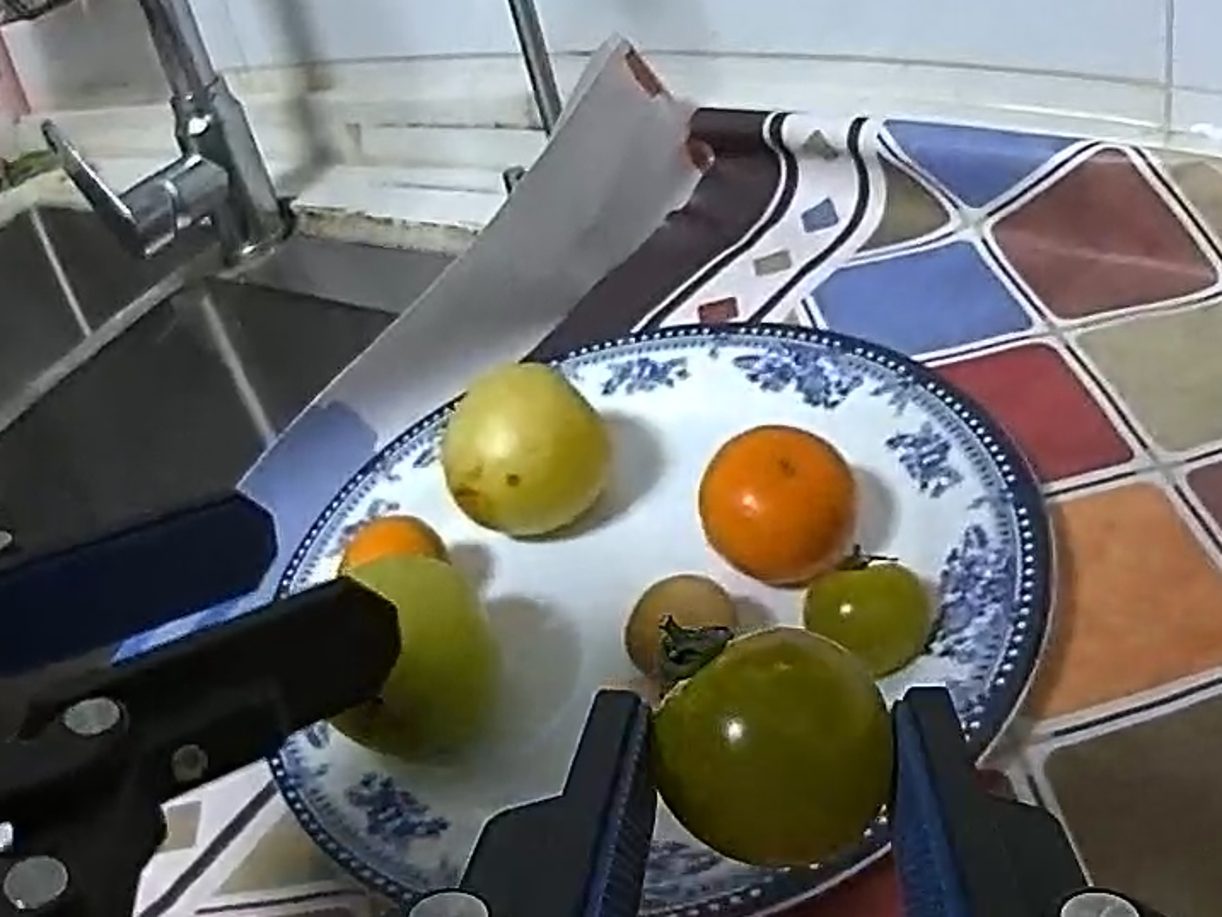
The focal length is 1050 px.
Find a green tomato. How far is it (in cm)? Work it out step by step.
Position in the image: (775, 747)
Endpoints: (654, 748), (893, 748)
Apparent span = 893 - 654 = 239 px
Actual span ≈ 2.6 cm
Distance = focal length · actual span / apparent span = 1050 · 2.6 / 239 = 11.4 cm
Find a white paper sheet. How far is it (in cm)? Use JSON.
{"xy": [516, 284], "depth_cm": 38.8}
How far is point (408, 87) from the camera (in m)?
0.552
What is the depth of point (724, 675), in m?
0.112
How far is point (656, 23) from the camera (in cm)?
45.7
